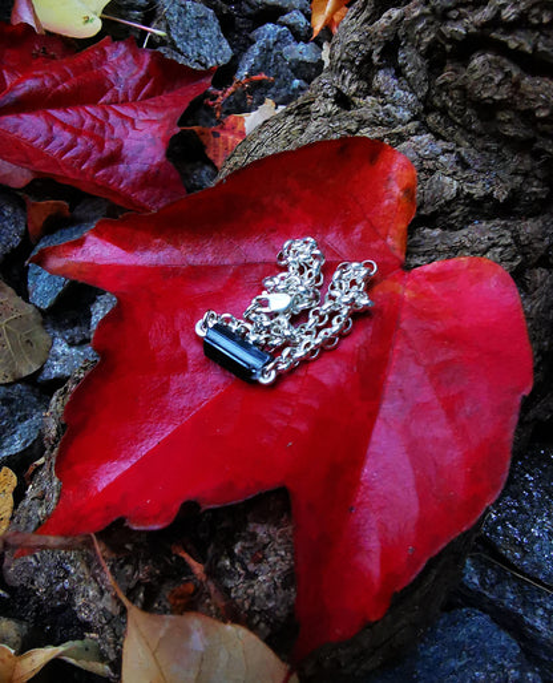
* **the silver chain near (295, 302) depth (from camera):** 28 cm
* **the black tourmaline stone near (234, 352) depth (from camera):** 26 cm
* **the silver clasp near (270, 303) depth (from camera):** 28 cm
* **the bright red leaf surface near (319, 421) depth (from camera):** 24 cm
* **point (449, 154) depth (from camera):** 30 cm
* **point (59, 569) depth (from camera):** 27 cm
